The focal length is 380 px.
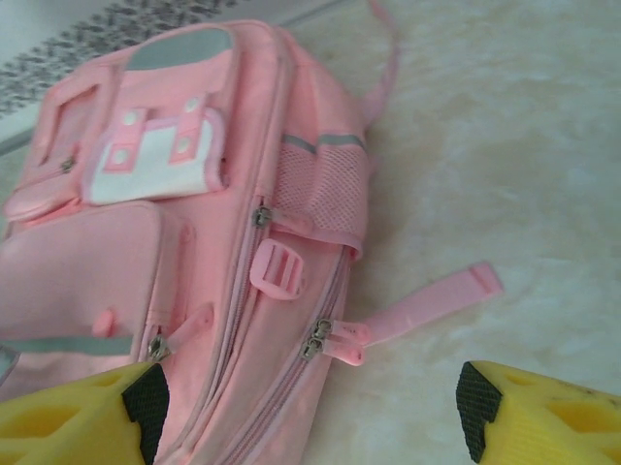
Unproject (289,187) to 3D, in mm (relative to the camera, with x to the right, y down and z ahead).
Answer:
(-15, -35, 271)

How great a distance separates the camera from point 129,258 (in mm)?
228

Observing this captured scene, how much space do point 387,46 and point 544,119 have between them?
19.2 centimetres

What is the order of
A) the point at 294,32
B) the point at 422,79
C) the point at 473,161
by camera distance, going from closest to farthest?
the point at 473,161 < the point at 422,79 < the point at 294,32

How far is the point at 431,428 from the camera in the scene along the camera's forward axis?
0.26 metres

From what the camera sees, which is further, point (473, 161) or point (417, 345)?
point (473, 161)

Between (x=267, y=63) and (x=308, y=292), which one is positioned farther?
(x=267, y=63)

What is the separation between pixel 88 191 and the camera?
28.1 centimetres

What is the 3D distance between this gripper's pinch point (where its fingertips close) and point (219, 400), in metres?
0.14

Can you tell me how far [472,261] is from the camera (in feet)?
0.96

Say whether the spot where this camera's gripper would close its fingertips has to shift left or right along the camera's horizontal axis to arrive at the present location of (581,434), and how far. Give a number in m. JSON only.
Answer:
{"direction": "right", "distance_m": 0.042}

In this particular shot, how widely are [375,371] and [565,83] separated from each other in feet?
0.95

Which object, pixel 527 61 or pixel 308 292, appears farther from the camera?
pixel 527 61

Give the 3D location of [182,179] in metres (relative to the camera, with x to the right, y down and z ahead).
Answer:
(-0.085, -0.038, 0.254)

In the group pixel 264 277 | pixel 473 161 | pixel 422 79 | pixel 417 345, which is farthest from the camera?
pixel 422 79

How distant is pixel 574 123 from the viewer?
1.003ft

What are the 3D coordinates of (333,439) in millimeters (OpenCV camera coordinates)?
(16, 148, 277)

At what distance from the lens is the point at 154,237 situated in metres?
0.22

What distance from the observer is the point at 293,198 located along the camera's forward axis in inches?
10.57

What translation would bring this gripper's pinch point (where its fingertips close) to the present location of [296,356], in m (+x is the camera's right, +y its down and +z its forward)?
(-0.010, 0.040, 0.149)

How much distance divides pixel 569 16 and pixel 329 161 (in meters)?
0.28

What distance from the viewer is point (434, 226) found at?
1.035ft

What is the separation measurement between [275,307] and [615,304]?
220 millimetres

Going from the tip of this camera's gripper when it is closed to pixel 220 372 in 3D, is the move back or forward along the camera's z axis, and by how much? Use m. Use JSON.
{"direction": "forward", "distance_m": 0.119}

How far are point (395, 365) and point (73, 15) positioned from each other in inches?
23.90

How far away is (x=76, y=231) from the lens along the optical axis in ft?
0.86

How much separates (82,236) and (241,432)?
6.48 inches
